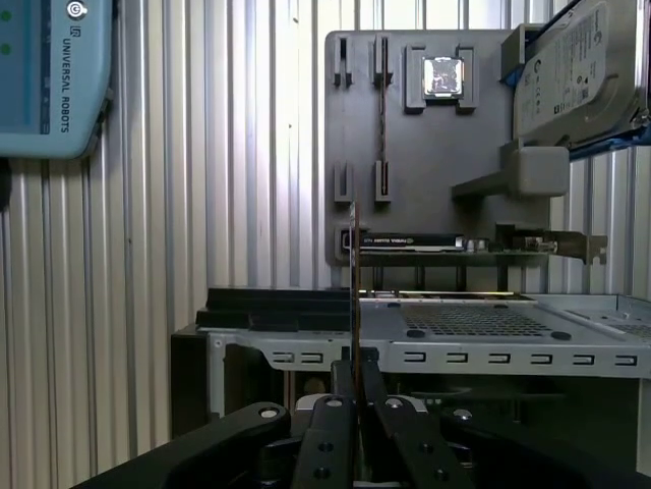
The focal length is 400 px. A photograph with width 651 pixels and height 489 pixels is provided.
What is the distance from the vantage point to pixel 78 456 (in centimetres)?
39.2

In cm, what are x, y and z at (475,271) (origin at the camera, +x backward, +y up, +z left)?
(-38.0, -2.1, -14.1)

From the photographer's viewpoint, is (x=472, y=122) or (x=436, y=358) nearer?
(x=436, y=358)

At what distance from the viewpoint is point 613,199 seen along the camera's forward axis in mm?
374

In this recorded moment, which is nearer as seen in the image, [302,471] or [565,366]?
[302,471]

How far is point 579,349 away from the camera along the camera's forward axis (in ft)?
0.68

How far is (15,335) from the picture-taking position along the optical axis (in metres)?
0.39

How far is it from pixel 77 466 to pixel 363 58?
0.48 m

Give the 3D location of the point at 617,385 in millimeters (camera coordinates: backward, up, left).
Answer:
(-238, -82, -175)

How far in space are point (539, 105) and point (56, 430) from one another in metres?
0.53

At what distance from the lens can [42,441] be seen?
39.4 cm

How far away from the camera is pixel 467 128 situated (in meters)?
0.37

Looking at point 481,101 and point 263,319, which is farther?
point 481,101

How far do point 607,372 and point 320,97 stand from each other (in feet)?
1.00

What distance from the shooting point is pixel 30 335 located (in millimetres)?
391

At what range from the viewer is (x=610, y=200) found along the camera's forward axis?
37.4 centimetres

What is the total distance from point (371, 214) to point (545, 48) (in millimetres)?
190

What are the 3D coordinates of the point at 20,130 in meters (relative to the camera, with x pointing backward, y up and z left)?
(-0.348, 0.103, 0.267)

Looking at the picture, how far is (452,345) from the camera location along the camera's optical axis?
209mm

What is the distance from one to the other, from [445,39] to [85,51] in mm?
316

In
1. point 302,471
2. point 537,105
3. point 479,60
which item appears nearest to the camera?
point 302,471

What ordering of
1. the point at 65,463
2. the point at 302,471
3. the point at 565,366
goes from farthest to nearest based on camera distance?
the point at 65,463
the point at 565,366
the point at 302,471

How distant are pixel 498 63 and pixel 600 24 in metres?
0.12
